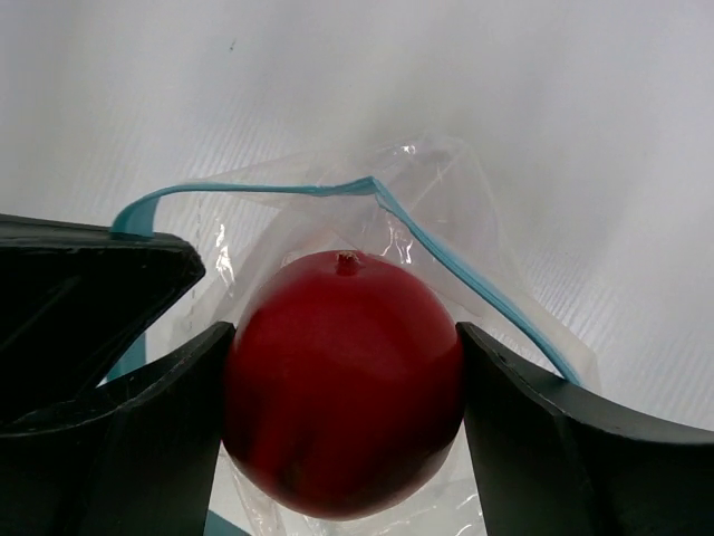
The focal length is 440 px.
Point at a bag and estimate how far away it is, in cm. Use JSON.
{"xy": [420, 209], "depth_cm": 22.6}
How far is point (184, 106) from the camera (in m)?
0.242
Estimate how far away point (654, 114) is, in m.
0.206
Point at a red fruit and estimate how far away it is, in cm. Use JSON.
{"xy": [343, 376], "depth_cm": 10.0}
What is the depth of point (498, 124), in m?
0.217
